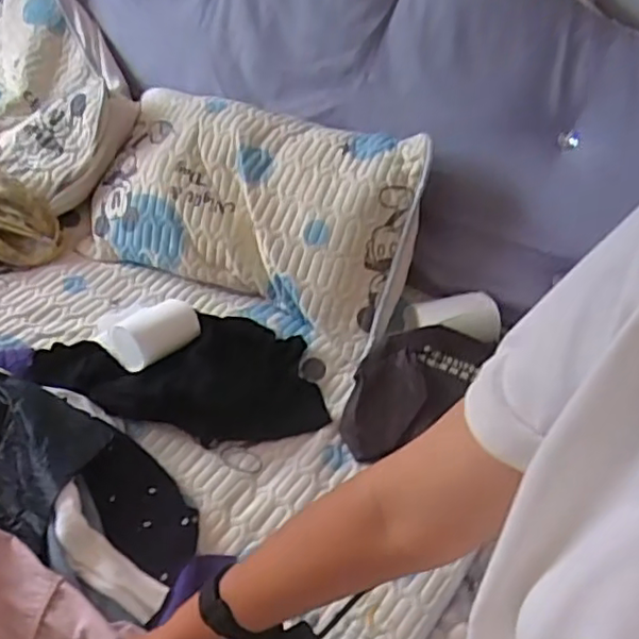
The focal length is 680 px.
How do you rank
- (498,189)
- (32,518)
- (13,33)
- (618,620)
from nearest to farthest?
(618,620) < (32,518) < (498,189) < (13,33)

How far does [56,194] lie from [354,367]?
0.66 metres

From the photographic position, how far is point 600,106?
3.830 ft

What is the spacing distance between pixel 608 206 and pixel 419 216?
0.969 ft

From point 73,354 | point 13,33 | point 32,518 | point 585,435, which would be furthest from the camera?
point 13,33

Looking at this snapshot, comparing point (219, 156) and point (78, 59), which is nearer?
point (219, 156)

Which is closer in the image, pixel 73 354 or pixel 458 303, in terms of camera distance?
pixel 73 354

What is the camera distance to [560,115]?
118.0 cm

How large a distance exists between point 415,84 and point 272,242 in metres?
0.37

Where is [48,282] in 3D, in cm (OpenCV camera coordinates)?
(-52.2, -7.2, 126.8)

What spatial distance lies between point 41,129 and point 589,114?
3.205 ft

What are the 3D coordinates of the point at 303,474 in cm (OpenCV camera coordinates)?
(-2.6, 24.4, 104.6)

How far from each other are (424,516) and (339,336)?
0.83 meters

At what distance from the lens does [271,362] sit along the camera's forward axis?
114.8 cm

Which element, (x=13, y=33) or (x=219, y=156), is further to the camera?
(x=13, y=33)

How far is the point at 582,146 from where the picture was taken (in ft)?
3.87

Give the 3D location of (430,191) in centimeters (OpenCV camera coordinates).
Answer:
(18.4, -21.5, 123.9)

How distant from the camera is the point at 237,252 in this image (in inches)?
49.55

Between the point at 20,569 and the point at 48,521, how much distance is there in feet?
0.24

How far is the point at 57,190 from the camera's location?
4.223ft

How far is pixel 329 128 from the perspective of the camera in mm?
1308

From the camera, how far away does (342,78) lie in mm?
1310

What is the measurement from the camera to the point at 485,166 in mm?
1216
